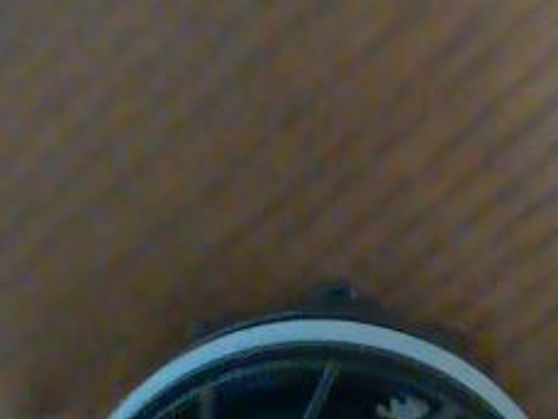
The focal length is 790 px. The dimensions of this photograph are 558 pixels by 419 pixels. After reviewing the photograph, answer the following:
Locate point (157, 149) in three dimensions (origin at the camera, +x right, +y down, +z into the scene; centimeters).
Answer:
(-1.4, -0.7, 9.6)

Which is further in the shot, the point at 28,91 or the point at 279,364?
the point at 28,91

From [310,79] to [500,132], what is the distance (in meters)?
0.023

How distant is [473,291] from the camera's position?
94 millimetres

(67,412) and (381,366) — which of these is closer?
(381,366)

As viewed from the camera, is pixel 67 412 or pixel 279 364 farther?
pixel 67 412

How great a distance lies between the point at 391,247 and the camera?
3.72 inches

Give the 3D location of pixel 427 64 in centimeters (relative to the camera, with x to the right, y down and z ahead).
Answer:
(1.7, -1.7, 9.1)

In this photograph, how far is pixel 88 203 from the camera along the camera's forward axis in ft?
0.319

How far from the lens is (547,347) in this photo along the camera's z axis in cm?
9.5

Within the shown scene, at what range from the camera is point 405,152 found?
3.65 inches

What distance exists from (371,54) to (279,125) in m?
0.014

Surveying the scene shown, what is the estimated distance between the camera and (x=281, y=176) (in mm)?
95

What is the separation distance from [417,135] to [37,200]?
1.83 inches

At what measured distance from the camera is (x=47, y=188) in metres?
0.098

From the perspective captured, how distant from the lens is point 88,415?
0.101 m

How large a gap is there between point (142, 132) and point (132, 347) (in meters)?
0.027

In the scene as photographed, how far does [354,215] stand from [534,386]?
3.1cm

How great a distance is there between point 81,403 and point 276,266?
0.031m

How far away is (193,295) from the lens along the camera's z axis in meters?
0.098

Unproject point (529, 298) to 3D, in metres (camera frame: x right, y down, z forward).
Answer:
(0.031, 0.011, 0.094)
